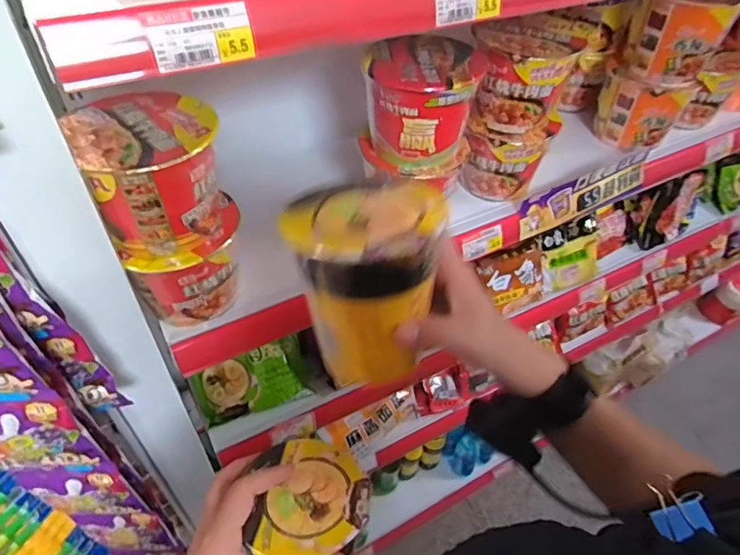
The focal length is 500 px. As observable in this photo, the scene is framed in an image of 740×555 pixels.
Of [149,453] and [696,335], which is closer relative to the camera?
[149,453]

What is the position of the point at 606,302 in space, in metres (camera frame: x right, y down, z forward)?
(0.575, 0.060, 1.212)

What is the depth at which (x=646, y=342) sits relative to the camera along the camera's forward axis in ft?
4.88

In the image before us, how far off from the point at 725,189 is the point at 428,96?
0.96 metres

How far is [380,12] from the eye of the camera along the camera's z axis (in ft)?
1.36

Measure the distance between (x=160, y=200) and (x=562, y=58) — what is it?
1.454 feet

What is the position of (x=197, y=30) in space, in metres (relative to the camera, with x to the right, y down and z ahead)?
(-0.114, -0.164, 0.330)

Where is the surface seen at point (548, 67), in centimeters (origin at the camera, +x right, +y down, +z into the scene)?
(19.7, -23.1, 54.9)

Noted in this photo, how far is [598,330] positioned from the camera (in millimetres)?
1249

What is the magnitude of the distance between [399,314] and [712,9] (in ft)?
2.03

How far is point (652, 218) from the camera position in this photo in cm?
101.0

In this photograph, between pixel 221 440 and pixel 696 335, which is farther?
pixel 696 335

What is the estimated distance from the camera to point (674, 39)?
2.169ft

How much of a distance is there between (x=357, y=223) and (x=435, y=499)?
1.16 m

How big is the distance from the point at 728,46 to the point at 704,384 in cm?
132.2

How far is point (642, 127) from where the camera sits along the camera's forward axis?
0.74 metres

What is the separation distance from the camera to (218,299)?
53.1cm

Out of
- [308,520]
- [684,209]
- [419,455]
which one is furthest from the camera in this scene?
[419,455]

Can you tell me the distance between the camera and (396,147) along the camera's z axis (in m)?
0.55

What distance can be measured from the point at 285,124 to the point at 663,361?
1.29 meters

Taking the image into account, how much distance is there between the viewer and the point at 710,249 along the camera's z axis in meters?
1.29

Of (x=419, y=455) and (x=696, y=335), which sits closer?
(x=419, y=455)

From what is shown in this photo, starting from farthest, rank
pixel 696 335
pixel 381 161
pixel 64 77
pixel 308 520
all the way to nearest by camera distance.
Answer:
pixel 696 335 > pixel 381 161 > pixel 308 520 > pixel 64 77
